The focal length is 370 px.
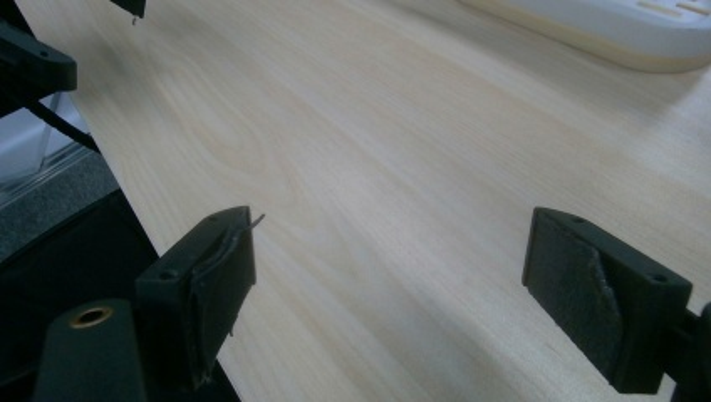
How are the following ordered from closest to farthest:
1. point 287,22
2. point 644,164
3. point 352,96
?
point 644,164 → point 352,96 → point 287,22

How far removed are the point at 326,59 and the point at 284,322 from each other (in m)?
0.162

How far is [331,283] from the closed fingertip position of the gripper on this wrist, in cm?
5.0

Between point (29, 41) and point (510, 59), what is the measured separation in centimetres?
24.9

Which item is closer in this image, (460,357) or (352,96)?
(460,357)

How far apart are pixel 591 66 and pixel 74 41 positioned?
0.359 metres

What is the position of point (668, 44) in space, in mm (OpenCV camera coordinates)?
(152, -76, 176)

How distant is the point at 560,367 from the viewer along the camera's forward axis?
0.406ft

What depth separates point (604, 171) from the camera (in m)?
0.163

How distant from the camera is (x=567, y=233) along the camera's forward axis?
0.267 ft

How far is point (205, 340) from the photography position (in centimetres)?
6.8

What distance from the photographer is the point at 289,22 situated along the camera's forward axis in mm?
257

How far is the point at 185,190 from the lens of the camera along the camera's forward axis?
187mm

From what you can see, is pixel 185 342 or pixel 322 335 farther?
pixel 322 335

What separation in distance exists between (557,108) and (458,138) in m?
0.054

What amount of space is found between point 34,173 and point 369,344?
4.655 feet

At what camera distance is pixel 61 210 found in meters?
1.058

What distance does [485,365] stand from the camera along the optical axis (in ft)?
0.417

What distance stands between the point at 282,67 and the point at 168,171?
0.094m

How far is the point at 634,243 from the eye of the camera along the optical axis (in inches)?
5.65

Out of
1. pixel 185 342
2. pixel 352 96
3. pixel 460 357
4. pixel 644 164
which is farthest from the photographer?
pixel 352 96

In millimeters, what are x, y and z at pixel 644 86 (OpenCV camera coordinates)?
(149, -59, 186)

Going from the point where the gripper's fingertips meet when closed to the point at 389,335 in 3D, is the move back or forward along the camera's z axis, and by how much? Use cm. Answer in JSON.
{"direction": "forward", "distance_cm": 2.4}

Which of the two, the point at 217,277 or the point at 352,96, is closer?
the point at 217,277

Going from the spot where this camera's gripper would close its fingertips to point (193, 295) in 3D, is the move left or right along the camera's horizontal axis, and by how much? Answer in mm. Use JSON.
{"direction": "left", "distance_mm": 38}

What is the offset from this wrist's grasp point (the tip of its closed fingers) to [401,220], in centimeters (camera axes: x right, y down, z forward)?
(1.2, 0.2, 5.0)

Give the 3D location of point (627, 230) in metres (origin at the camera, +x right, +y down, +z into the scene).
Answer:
(0.111, 0.012, 0.147)
